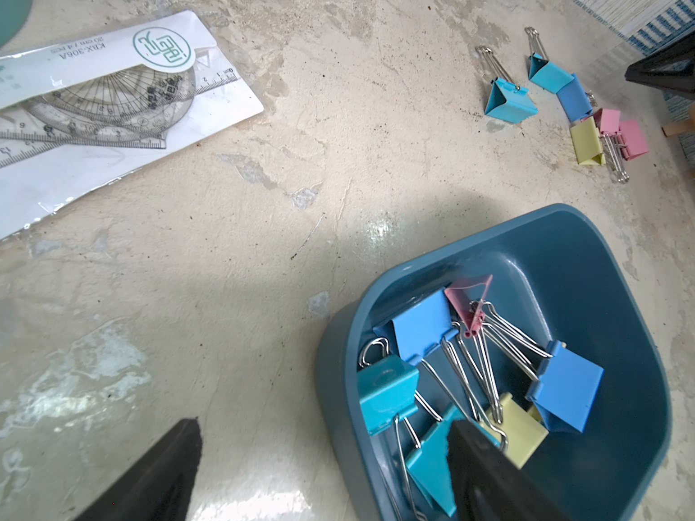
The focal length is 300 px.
[request] gripper to the yellow clip near (x=526, y=432): go left or go right?
(a) right
(b) left
[reply] (a)
[request] how far ahead of the gripper tips is the yellow clip near (x=526, y=432) along its axis
(a) 4.7 inches
(b) 2.8 inches
[reply] (b)
